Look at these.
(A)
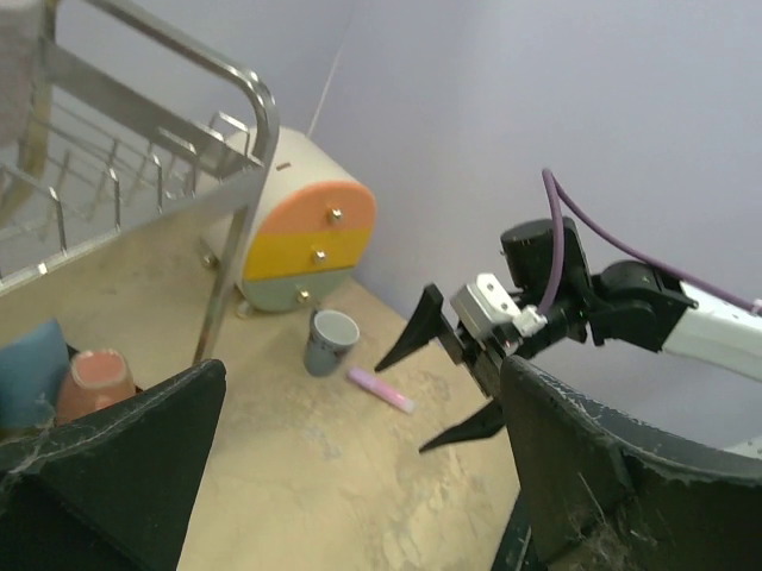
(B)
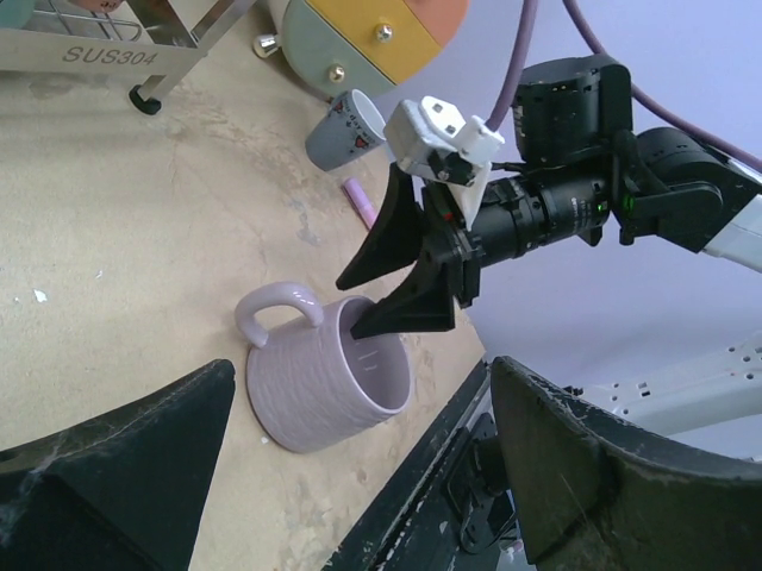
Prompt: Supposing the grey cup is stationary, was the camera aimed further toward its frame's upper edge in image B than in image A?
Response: no

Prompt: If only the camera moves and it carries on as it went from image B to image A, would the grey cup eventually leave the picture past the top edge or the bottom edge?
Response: the bottom edge

